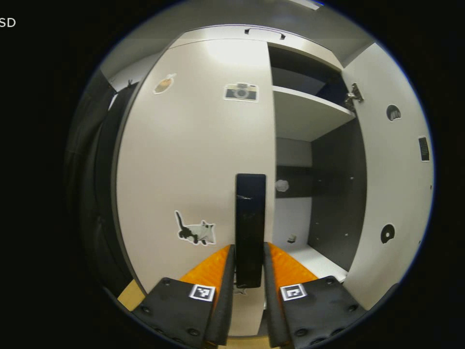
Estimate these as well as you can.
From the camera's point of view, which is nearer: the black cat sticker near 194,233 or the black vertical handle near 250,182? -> the black vertical handle
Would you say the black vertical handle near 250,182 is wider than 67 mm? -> no
